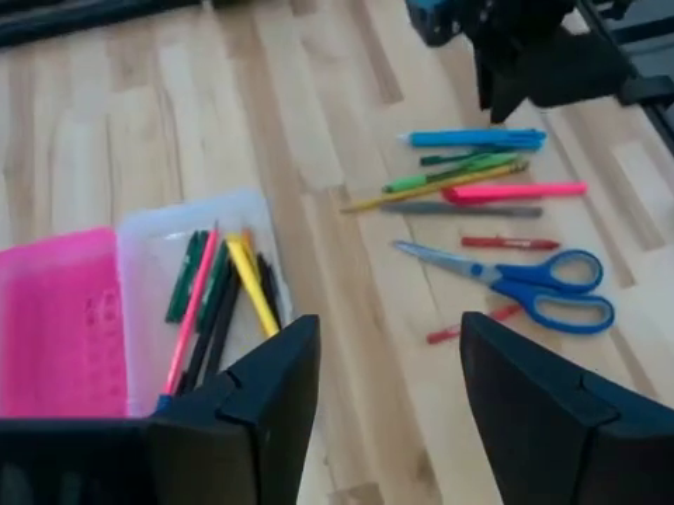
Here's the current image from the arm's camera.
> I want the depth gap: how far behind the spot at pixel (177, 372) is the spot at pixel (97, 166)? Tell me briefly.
9.7 cm.
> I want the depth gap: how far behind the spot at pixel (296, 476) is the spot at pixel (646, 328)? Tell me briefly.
29.1 cm.
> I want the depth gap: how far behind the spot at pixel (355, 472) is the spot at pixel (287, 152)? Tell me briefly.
12.0 cm.
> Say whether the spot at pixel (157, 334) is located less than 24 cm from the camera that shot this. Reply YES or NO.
NO
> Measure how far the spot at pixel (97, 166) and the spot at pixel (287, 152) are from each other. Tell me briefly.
Estimated: 19.7 cm.
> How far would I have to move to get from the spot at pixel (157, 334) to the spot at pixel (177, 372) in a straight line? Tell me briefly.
Estimated: 4.0 cm.
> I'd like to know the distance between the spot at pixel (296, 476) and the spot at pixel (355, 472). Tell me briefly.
Roughly 29.6 cm.
